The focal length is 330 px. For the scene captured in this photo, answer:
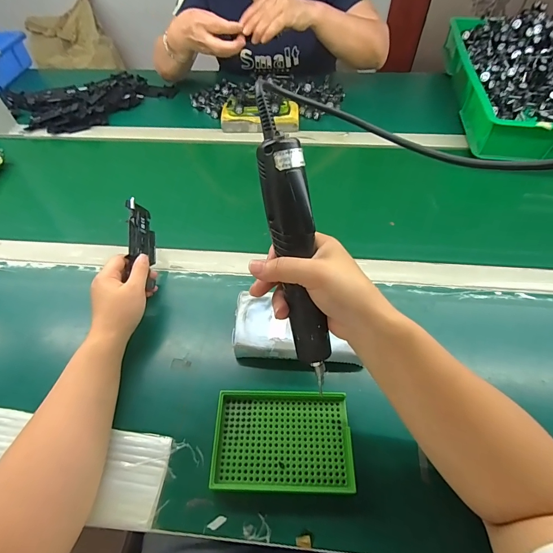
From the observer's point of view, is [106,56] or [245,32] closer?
[245,32]

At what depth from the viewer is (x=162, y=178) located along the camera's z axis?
2.756ft

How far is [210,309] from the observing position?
17.63 inches

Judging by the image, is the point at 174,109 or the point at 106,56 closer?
the point at 174,109

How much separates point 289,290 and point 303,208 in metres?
0.075

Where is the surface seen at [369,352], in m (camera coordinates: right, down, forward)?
(0.079, 0.065, 0.282)

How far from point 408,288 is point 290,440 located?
254 millimetres

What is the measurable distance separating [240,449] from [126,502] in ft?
0.389

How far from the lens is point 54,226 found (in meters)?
0.720

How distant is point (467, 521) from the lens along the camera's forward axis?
30.1 cm

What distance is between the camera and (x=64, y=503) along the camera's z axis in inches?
11.46

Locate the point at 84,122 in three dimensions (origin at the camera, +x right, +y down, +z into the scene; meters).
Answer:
(-0.418, -0.335, 0.704)

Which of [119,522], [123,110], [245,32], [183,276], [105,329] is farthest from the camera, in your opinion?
[123,110]

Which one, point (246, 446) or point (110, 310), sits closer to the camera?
point (246, 446)

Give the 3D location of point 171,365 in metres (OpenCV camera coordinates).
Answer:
(-0.128, 0.109, 0.404)

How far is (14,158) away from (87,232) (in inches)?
7.82

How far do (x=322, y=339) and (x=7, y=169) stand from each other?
0.738 metres

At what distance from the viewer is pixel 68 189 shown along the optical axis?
73.2 centimetres

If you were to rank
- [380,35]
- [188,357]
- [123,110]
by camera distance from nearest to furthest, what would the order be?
[188,357]
[380,35]
[123,110]

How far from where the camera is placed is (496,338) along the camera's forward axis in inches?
16.46

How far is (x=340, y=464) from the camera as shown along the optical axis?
1.087 feet

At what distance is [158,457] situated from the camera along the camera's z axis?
0.348 metres

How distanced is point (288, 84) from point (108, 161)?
46.6cm
